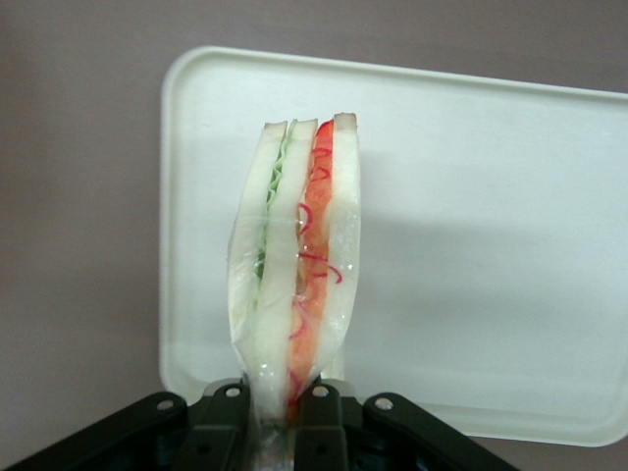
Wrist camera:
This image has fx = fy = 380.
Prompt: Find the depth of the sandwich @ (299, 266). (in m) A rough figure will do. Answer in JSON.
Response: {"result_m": 0.13}

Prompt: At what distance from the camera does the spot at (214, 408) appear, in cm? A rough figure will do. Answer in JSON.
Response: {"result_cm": 11}

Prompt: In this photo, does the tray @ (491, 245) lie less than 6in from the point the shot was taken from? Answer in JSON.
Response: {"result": false}

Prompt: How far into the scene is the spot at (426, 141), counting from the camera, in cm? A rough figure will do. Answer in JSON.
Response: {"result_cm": 26}

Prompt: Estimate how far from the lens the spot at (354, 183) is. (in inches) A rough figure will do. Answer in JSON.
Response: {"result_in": 6}

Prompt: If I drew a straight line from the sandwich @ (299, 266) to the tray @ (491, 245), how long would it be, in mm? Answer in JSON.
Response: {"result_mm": 199}

